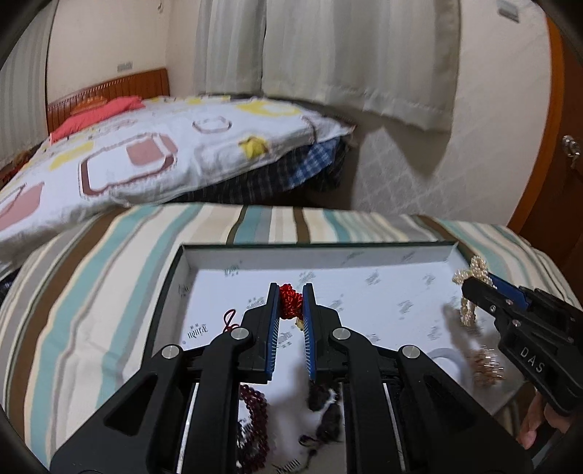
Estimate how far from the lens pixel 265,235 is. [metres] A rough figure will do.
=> 0.27 metres
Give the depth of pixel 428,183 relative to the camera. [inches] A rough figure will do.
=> 28 inches
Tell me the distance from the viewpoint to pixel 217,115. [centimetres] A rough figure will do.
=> 66 centimetres
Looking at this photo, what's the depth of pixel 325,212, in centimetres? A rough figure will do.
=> 37 centimetres
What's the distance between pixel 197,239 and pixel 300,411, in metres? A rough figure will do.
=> 0.22 metres
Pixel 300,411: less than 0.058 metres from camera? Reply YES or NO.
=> NO
